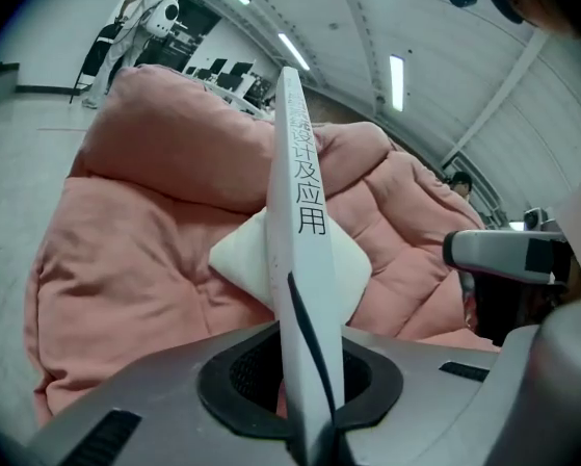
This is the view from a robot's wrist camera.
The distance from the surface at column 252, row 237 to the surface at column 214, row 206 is 9.2 centimeters.
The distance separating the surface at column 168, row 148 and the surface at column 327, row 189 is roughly 32.9 centimeters.
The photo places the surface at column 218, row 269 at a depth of 19.5 centimeters.
